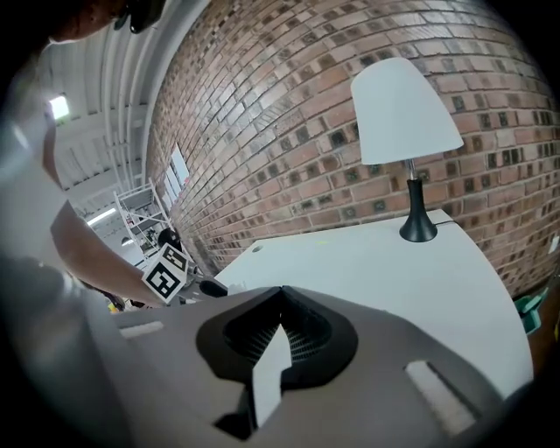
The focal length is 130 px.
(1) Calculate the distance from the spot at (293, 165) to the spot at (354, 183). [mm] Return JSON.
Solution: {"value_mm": 214}
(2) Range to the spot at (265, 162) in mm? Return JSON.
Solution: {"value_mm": 494}
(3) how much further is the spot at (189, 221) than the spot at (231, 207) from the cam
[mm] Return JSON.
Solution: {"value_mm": 501}
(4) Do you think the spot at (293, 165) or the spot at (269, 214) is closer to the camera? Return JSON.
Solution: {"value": "spot at (293, 165)"}
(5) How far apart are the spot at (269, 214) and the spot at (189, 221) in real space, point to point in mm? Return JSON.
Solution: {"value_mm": 1109}
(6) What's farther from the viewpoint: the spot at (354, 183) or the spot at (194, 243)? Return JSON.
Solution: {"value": "spot at (194, 243)"}
